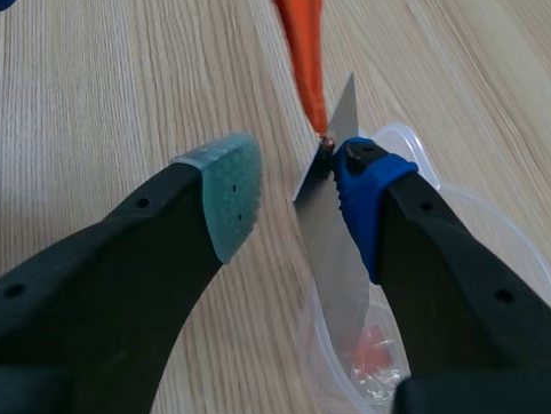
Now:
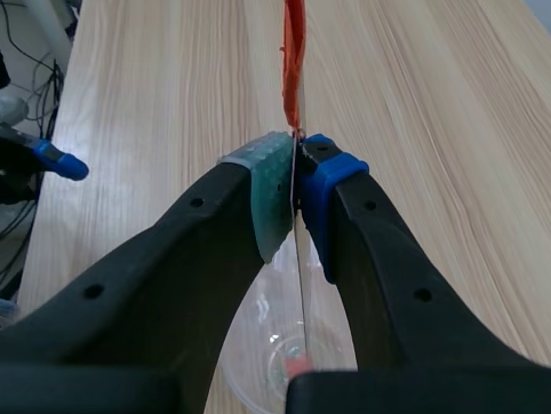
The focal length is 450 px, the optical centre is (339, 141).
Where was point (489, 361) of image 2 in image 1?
on the gripper
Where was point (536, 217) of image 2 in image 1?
out of view
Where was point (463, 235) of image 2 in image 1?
[525, 162]
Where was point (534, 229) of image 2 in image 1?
out of view
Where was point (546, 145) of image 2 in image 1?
out of view
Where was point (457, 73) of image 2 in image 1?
out of view
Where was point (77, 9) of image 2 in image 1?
out of view
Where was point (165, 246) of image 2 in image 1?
on the gripper
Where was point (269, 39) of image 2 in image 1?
out of view
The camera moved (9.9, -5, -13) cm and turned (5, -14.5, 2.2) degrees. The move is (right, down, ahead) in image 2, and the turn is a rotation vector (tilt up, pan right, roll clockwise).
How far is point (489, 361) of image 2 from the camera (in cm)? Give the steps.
In image 1: it moves with the camera, so can't triangulate
Depth ≈ 5.5 cm
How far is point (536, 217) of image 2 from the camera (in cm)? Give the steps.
In image 1: out of view, so can't triangulate
Depth ≈ 42.4 cm
